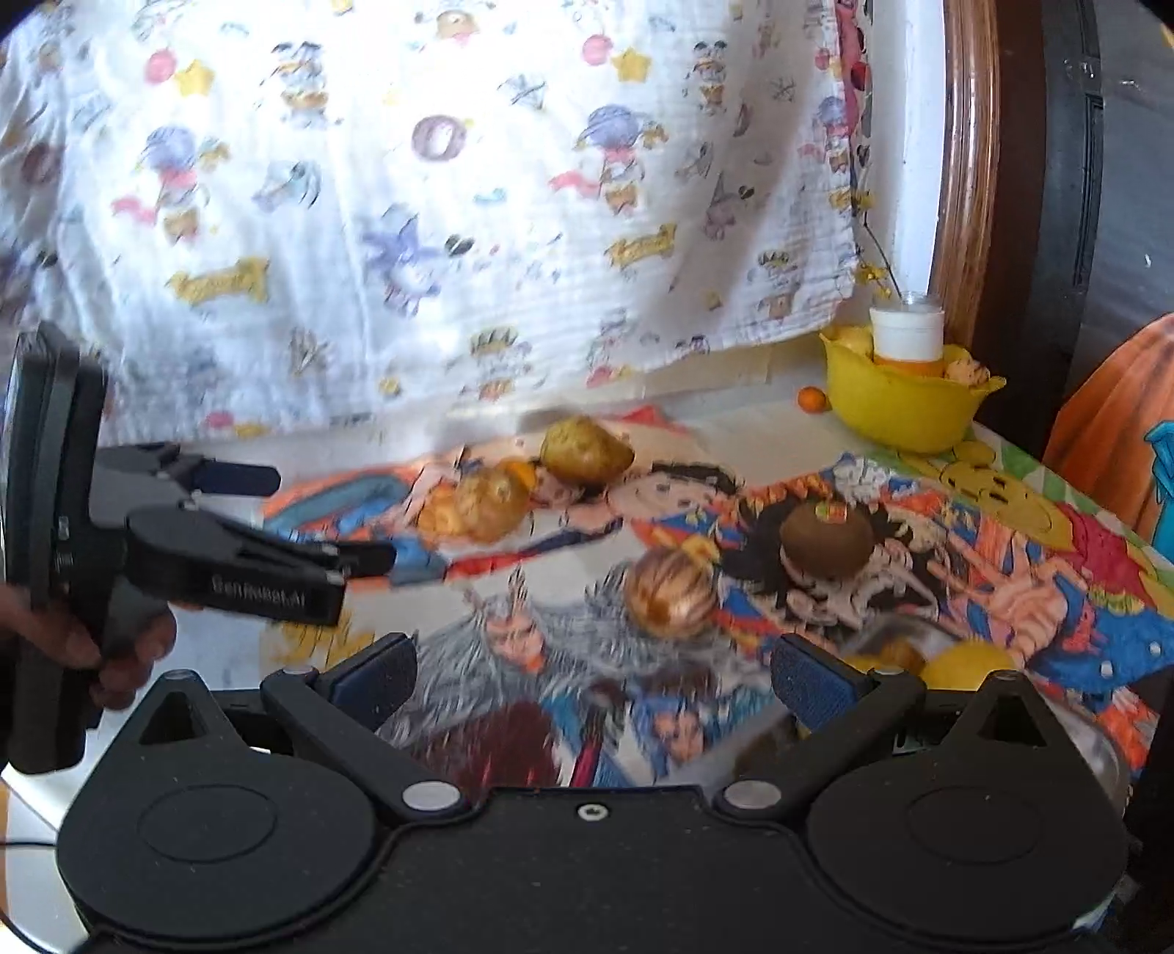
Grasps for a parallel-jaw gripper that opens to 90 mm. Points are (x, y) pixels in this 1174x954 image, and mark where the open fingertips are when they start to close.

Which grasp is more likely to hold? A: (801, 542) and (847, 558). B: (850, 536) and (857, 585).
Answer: B

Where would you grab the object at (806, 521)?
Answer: [[770, 532], [876, 567]]

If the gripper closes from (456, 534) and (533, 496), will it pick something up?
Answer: Yes

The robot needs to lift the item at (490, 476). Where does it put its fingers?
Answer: [[449, 525], [538, 502]]

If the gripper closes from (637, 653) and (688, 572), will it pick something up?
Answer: Yes

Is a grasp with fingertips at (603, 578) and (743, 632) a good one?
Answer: Yes

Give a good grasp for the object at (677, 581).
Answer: [[596, 591], [742, 630]]

